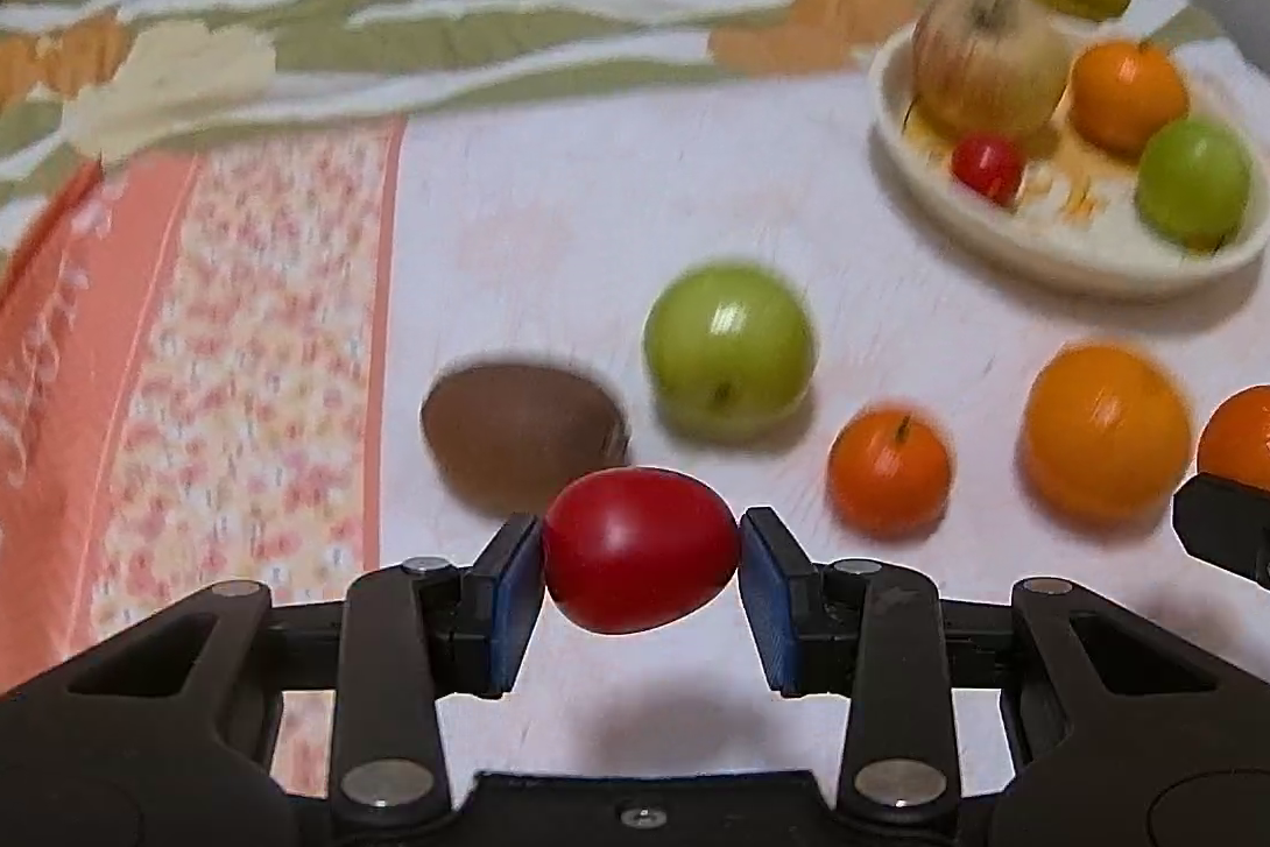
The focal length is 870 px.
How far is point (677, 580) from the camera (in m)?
0.14
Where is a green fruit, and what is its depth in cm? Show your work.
Position in the image: (727, 339)
Edges: (708, 265), (753, 437)
Apparent size = sqrt((753 - 708)^2 + (437 - 265)^2) = 178 px
Actual size: about 5.5 cm
Depth = focal length * actual size / apparent size = 870 * 5.5 / 178 = 26.9 cm
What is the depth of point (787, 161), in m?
0.38
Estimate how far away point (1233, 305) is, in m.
0.31
